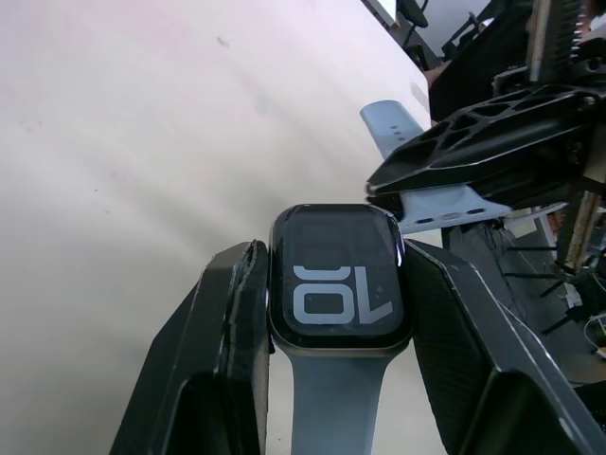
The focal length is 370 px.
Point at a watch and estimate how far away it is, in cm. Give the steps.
Pixel: (339, 310)
Edge pixels: (271, 329), (411, 329)
Size in the image = 411 − 271 = 140 px
True size ≈ 3.1 cm
Depth = focal length × true size / size in the image = 370 × 3.1 / 140 = 8.2 cm
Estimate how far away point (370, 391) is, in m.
0.087
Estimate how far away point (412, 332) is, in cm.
8.4
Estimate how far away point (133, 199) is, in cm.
16.0
